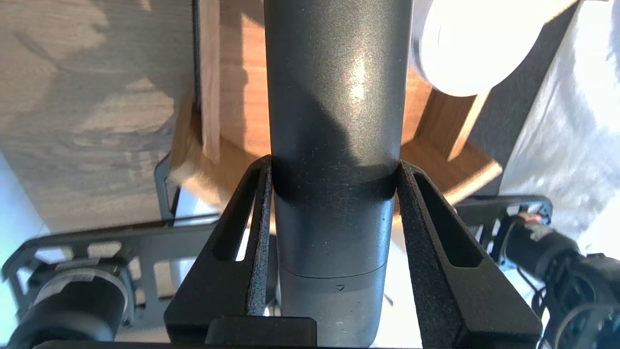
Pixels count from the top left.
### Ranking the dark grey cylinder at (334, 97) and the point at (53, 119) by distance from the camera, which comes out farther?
the point at (53, 119)

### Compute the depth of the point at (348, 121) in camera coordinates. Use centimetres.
10.3 centimeters

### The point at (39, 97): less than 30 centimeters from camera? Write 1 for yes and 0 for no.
0

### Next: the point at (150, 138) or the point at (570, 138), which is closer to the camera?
the point at (570, 138)

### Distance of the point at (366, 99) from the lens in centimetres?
10.2 centimeters

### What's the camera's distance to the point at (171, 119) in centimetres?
82.2 centimeters

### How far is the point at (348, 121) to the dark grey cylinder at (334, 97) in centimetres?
0.9 centimeters

